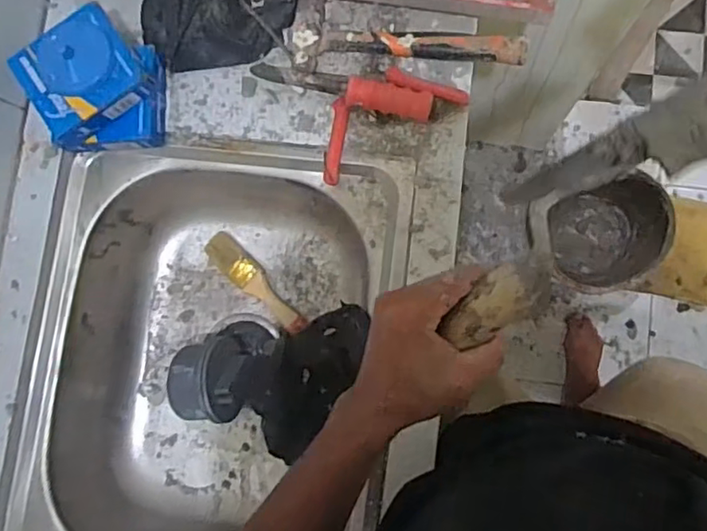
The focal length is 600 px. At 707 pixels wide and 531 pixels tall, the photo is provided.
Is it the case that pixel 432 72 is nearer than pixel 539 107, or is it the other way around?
pixel 432 72

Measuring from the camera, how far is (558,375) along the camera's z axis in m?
1.412

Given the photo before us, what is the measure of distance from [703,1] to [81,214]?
63.19 inches

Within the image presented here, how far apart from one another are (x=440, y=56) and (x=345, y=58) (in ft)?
0.357

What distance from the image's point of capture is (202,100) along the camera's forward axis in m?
0.680

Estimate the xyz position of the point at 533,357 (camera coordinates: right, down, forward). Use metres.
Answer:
(0.431, 0.218, 1.432)

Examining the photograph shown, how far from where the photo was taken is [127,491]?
0.776 m

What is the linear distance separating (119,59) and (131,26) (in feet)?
0.348

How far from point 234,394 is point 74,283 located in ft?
0.724

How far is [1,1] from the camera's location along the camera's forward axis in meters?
0.782

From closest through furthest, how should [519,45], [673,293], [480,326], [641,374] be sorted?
[480,326], [519,45], [641,374], [673,293]

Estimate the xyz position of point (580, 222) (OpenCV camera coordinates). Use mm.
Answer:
(551, -104, 1421)

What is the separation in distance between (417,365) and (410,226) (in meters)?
0.264

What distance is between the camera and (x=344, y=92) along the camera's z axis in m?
0.626

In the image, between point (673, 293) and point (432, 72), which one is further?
point (673, 293)

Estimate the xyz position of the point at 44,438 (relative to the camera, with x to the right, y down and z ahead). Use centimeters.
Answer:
(-33.2, 18.5, 70.3)

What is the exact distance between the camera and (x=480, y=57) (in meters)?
0.622

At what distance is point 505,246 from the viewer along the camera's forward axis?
1455mm

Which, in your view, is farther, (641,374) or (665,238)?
(665,238)

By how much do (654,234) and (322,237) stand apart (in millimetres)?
857

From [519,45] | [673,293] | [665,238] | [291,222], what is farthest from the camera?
[673,293]

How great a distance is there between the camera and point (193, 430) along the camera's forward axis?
0.796m

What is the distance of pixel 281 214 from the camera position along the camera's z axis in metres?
0.788
